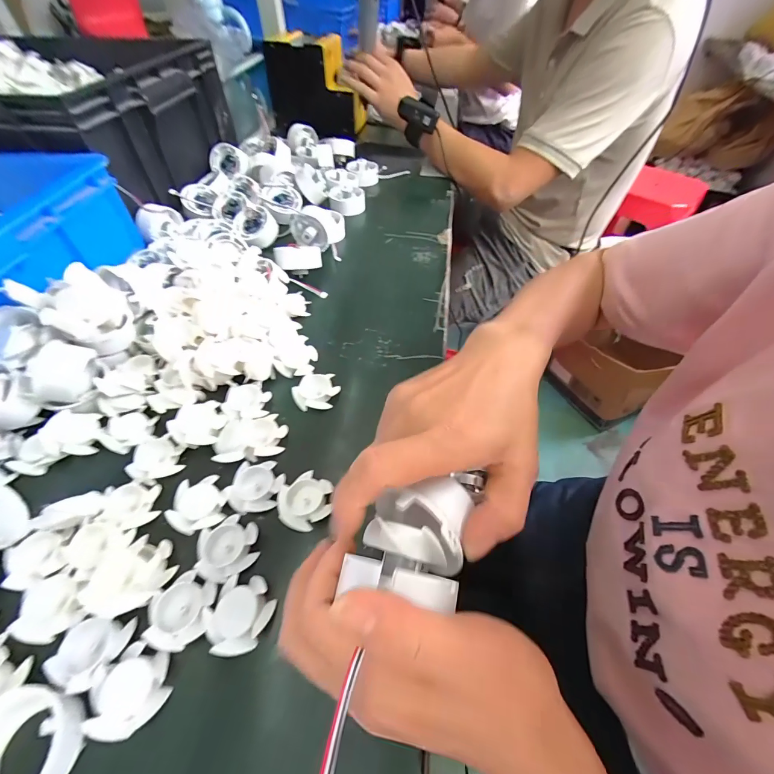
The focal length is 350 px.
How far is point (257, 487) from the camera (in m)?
0.26
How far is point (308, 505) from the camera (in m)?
0.26
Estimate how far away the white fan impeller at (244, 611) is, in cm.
21.8
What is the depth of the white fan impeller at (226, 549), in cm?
24.2
